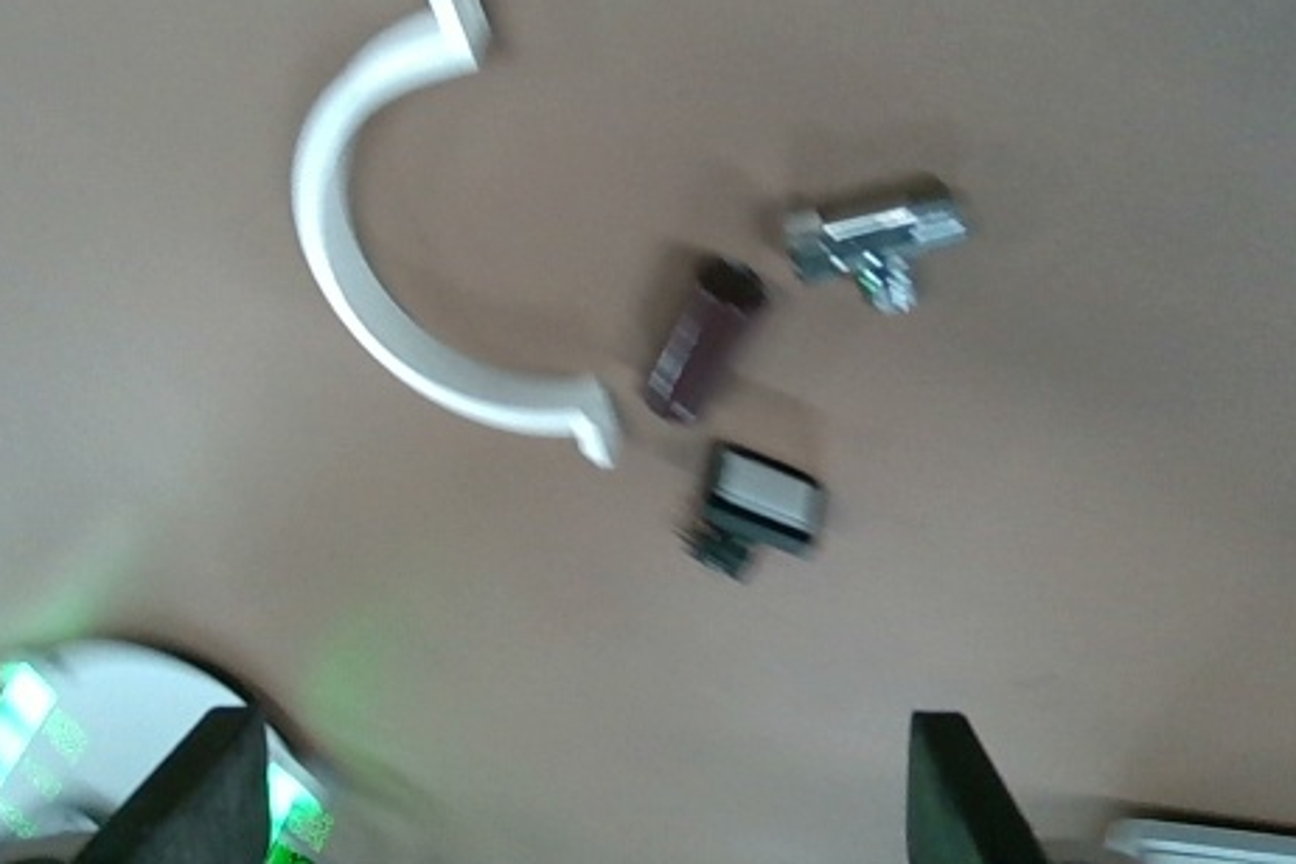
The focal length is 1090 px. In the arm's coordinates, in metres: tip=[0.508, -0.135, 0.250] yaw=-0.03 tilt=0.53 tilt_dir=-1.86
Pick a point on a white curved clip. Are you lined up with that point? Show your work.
White curved clip: at (433, 46)
Spot straight below the gripper: (732, 123)
Offset right in the picture ~ -0.097 m
Offset up in the picture ~ 0.030 m
Picture right, in the arm's axes = (cos(yaw), sin(yaw)) = (cos(-0.03), sin(-0.03)) = (1.000, -0.030)
Picture up, in the arm's axes = (-sin(yaw), cos(yaw)) = (0.030, 1.000)
Move = offset right * picture right + offset up * picture up = -0.097 * (1.000, -0.030) + 0.030 * (0.030, 1.000) = (-0.096, 0.033) m
Target = tip + move = (0.508, -0.135) + (-0.096, 0.033) = (0.412, -0.102) m
Distance to move = sqrt((-0.096)**2 + 0.033**2) = 0.102 m
Lined up (within 0.02 m)? 0.102 >= 0.02, so no
